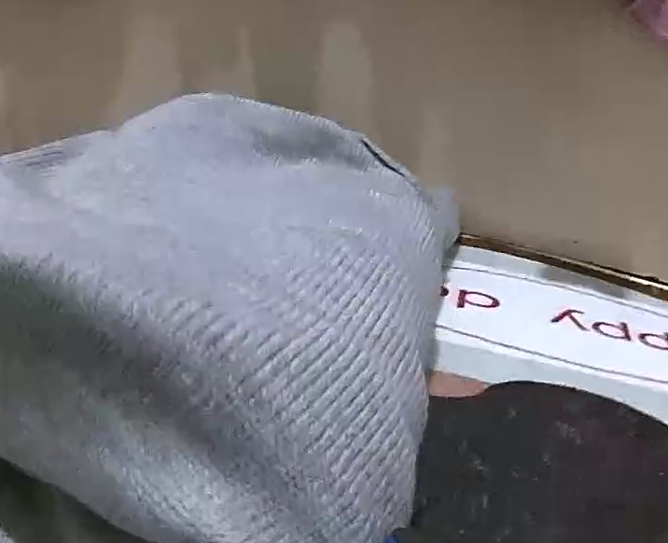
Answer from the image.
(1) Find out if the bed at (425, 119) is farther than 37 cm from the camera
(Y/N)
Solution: Y
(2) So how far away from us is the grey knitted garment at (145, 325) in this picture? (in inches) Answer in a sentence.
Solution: From the lens, the grey knitted garment at (145, 325) is about 4.9 in away.
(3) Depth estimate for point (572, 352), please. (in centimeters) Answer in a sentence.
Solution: The range from the camera to point (572, 352) is 34.1 cm.
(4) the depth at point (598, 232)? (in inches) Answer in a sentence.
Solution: Looking through the camera, point (598, 232) is about 17.9 in away.
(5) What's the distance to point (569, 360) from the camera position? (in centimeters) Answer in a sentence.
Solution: From the viewpoint of this photo, point (569, 360) is 33.2 cm away.
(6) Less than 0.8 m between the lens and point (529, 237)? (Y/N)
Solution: Y
